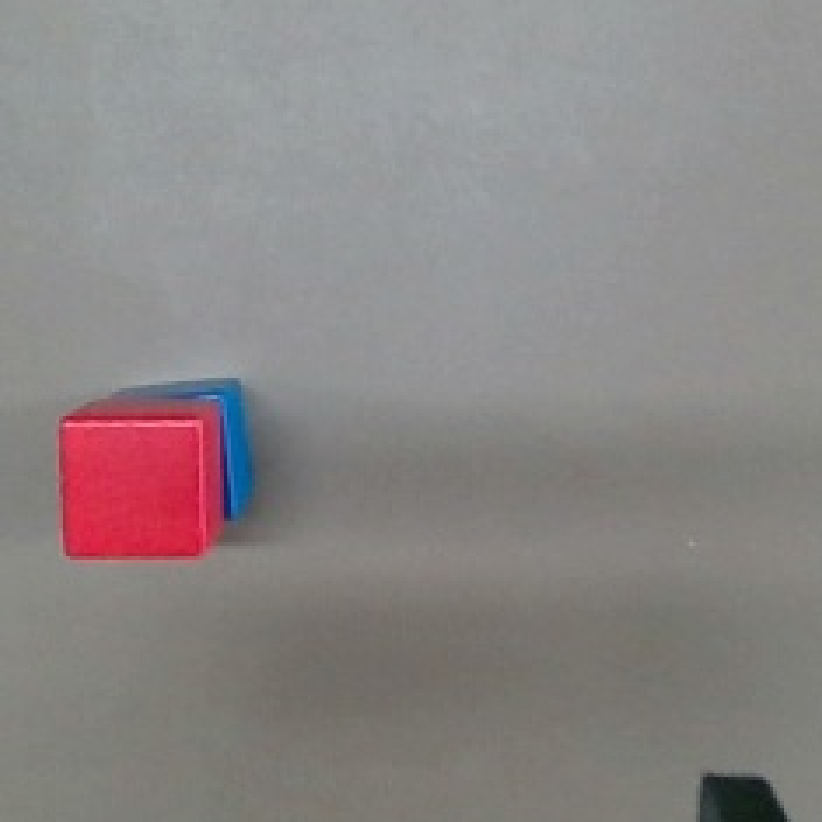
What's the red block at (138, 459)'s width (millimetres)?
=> Close to 54 mm.
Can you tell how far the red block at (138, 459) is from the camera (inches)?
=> I'd estimate 18.0 in.
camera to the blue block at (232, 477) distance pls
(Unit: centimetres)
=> The blue block at (232, 477) sits about 51.3 cm away.
